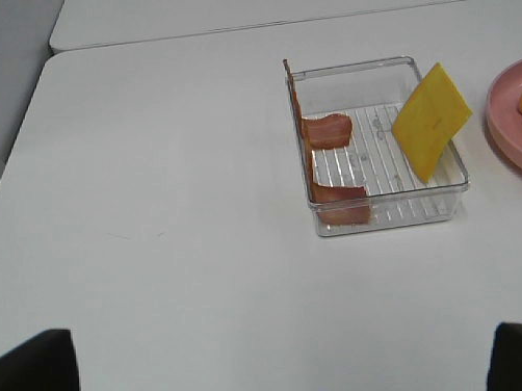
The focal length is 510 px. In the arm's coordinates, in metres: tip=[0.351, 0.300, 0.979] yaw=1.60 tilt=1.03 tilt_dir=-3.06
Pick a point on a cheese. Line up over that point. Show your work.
Cheese: at (431, 119)
Spot straight below the gripper: below the picture
Offset right in the picture ≈ 0.121 m
Offset up in the picture ≈ 0.319 m
Picture right, in the arm's axes = (cos(yaw), sin(yaw)) = (cos(1.60), sin(1.60)) = (-0.029, 1.000)
Picture up, in the arm's axes = (-sin(yaw), cos(yaw)) = (-1.000, -0.029)
Move = offset right × picture right + offset up × picture up = 0.121 × (-0.029, 1.000) + 0.319 × (-1.000, -0.029) = (-0.323, 0.112) m
Goal = tip + move = (0.351, 0.300) + (-0.323, 0.112) = (0.028, 0.412) m
Distance to move = √((-0.323)² + 0.112²) = 0.342 m
Lined up to begin with (within 0.02 m)? 0.342 ≥ 0.02, so no
